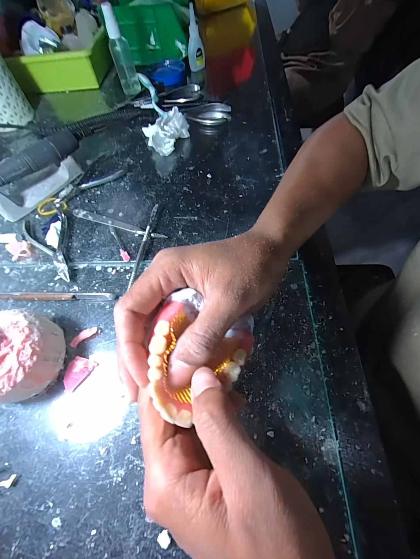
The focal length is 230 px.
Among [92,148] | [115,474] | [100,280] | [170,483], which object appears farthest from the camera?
[92,148]

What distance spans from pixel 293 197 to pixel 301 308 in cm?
10.4

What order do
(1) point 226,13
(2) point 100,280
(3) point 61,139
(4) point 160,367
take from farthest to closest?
(1) point 226,13
(3) point 61,139
(2) point 100,280
(4) point 160,367

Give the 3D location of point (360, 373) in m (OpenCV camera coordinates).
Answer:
(0.128, 0.080, 0.199)

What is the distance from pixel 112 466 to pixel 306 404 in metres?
0.160

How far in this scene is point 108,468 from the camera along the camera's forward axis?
18.0 centimetres

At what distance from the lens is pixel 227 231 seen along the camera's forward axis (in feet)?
0.927

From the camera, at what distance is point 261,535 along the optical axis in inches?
3.23

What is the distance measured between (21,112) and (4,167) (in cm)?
22.6

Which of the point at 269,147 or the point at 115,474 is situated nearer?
the point at 115,474

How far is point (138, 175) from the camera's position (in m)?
0.343

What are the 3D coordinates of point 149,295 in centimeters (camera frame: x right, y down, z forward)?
(-3.6, 1.0, 14.1)

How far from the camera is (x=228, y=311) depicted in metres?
0.128

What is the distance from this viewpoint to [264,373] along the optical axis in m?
0.204

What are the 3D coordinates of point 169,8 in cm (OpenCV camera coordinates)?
(-7.6, -51.1, 44.2)

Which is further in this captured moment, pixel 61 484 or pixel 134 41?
pixel 134 41

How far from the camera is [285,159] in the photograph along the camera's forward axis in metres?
0.333

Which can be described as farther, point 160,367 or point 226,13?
point 226,13

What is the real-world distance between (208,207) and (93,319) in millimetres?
187

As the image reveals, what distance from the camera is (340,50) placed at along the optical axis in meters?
0.818

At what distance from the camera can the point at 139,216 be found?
306 mm

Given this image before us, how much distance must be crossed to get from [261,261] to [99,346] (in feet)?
0.582

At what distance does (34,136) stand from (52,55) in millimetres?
153
